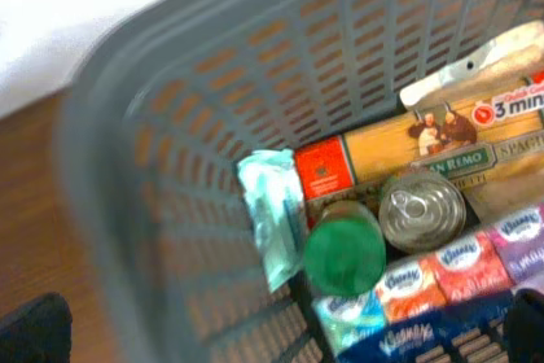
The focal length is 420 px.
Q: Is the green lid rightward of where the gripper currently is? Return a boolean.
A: true
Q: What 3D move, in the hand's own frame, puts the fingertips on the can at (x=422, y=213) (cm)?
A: right by 10.8 centimeters, down by 12.9 centimeters, forward by 24.6 centimeters
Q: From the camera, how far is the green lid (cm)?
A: approx. 33.5 centimeters
